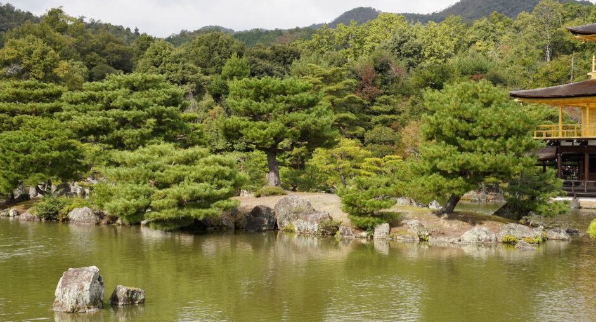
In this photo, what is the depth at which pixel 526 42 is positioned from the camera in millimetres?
58613

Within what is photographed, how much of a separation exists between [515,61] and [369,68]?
17.9 meters

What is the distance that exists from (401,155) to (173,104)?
1427cm

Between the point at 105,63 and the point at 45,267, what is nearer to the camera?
the point at 45,267

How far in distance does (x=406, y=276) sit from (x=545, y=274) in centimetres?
349

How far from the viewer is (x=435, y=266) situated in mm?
16493

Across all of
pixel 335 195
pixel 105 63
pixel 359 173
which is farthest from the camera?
pixel 105 63

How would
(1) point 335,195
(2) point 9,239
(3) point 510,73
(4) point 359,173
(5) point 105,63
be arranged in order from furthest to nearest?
(5) point 105,63 → (3) point 510,73 → (4) point 359,173 → (1) point 335,195 → (2) point 9,239

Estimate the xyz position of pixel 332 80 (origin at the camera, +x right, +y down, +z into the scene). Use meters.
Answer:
(2.14, -4.99, 38.99)

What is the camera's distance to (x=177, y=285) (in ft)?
47.4

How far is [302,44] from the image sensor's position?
226ft

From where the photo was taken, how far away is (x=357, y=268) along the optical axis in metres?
16.5

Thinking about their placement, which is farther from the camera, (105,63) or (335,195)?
(105,63)

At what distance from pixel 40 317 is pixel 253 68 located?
149ft

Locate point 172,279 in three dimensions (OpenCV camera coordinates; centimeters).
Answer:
(-302, 283, 1509)

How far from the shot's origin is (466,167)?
1986cm

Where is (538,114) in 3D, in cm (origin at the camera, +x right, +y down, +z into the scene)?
(833, -160, 2174)

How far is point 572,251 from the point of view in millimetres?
18516

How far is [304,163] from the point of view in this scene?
34687 mm

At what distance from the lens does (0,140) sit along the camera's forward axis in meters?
27.7

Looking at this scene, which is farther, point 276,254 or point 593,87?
point 593,87

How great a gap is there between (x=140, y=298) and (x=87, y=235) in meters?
9.70

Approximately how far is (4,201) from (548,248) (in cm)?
2340
